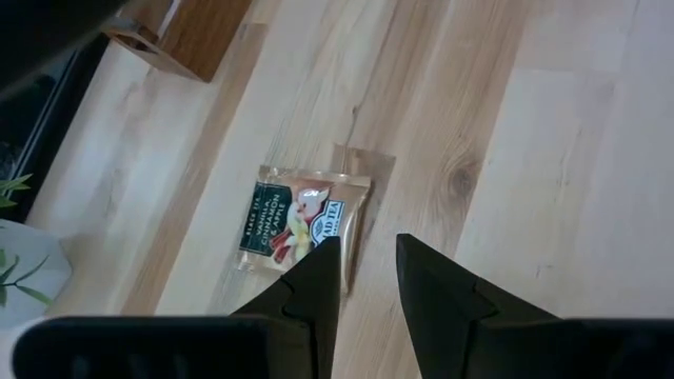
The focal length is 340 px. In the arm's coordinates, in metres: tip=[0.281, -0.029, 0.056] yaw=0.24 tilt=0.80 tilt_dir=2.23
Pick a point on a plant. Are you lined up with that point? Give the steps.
Plant: pixel (26, 290)
Where the gripper would land, going straight down: (411, 276)
Error right in the picture ≈ -0.244 m
Error up in the picture ≈ -0.002 m
Picture right, in the arm's axes = (cos(yaw), sin(yaw)) = (cos(0.24), sin(0.24)) = (0.971, 0.238)
Picture up, in the arm's axes = (-sin(yaw), cos(yaw)) = (-0.238, 0.971)
Move = error right × picture right + error up × picture up = -0.244 × (0.971, 0.238) + (-0.002) × (-0.238, 0.971) = (-0.236, -0.060) m
Goal = tip + move = (0.281, -0.029) + (-0.236, -0.060) = (0.045, -0.089) m
Length of the move = √((-0.236)² + (-0.060)²) = 0.244 m
Lined up (within 0.02 m)? 0.244 ≥ 0.02, so no
